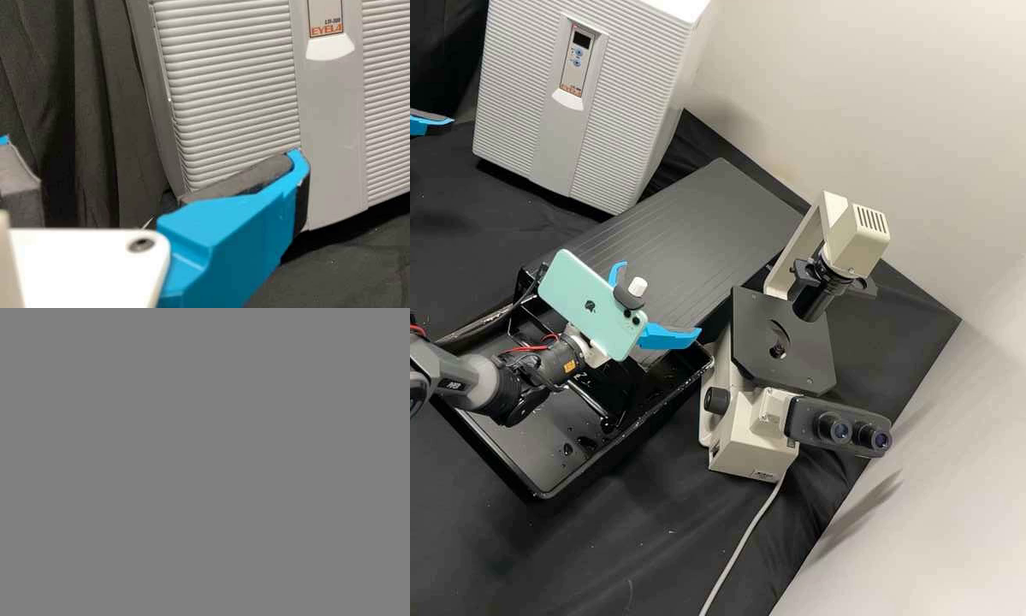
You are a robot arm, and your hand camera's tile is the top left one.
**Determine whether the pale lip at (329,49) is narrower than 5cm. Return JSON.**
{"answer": true}

